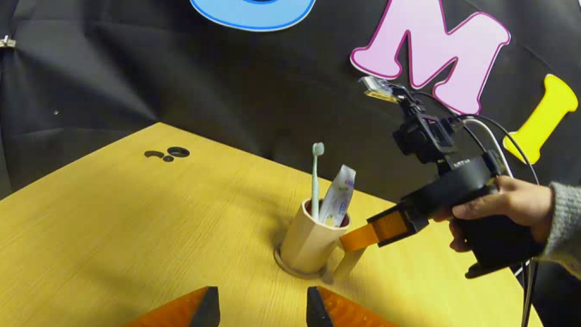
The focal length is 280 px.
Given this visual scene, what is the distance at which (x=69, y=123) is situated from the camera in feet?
1.848

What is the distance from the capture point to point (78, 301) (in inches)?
7.81

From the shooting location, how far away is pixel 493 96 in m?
0.536

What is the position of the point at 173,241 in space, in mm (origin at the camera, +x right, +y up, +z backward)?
(-166, -127, -354)

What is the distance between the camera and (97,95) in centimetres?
57.6

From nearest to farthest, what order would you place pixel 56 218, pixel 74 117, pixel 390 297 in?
1. pixel 56 218
2. pixel 390 297
3. pixel 74 117

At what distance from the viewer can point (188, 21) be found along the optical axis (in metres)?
0.521

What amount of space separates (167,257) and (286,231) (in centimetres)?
22.1

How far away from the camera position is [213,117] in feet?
2.218

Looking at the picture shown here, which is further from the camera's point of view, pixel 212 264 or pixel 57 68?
pixel 57 68

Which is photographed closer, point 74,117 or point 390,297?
point 390,297

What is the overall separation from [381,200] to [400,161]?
0.461ft

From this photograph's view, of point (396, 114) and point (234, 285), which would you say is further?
point (396, 114)

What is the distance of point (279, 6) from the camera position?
0.489m

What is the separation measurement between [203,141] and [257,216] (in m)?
0.321

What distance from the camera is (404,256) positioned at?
0.517 meters

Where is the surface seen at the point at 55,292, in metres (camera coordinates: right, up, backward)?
(-0.263, -0.166, -0.190)

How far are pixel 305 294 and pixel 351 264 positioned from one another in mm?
83

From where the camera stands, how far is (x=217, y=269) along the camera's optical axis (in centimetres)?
33.9

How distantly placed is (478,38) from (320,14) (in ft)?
1.259

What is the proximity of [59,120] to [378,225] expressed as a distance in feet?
2.587

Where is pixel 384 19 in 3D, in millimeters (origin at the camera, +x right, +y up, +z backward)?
(205, 347, -486)

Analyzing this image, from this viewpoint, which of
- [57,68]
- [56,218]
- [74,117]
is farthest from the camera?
[74,117]
